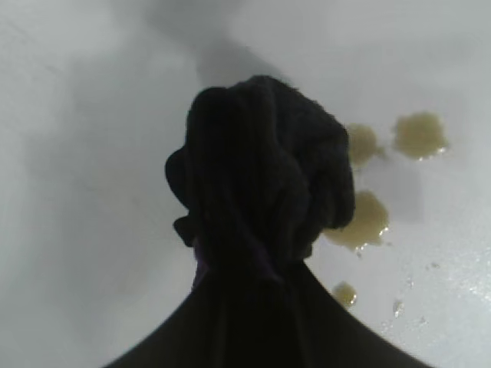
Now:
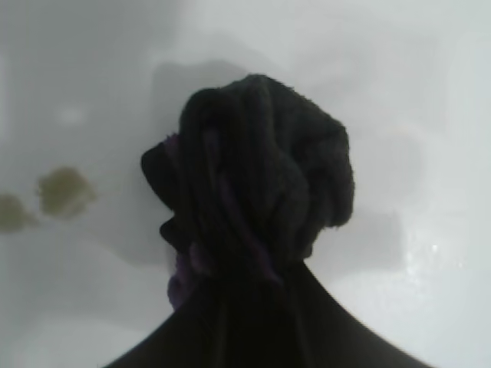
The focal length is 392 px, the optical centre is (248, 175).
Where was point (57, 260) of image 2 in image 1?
[385, 191]
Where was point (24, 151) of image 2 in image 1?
[383, 92]
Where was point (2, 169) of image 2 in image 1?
[360, 104]
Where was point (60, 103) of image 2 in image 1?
[429, 58]
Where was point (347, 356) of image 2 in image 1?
on the gripper
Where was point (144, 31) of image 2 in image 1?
out of view
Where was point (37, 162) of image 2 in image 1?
[392, 105]
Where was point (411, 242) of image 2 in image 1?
out of view
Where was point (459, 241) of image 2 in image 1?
out of view
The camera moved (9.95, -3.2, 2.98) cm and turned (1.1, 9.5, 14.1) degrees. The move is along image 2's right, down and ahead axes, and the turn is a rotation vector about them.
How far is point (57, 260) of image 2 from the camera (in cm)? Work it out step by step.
In image 1: (385, 191)
Lens distortion: small
Without the rotation = (385, 191) rotated by (-1.1, -9.5, -14.1) degrees = (317, 173)
Parallax in x = 317 − 57 = 260 px
Pixels from centre = 317 − 248 = 69 px
Depth = (focal length × move right − pixels from centre × move ahead) / parallax = (392 × 9.95 − 69 × 2.98) / 260 = (3900.4 − 205.62) / 260 = 3694.78 / 260 = 14.2 cm
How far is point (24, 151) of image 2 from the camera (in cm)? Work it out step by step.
In image 1: (383, 92)
Lens distortion: small
Without the rotation = (383, 92) rotated by (-1.1, -9.5, -14.1) degrees = (292, 81)
Parallax in x = 292 − 24 = 268 px
Pixels from centre = 292 − 248 = 44 px
Depth = (focal length × move right − pixels from centre × move ahead) / parallax = (392 × 9.95 − 44 × 2.98) / 268 = (3900.4 − 131.12) / 268 = 3769.28 / 268 = 14.1 cm
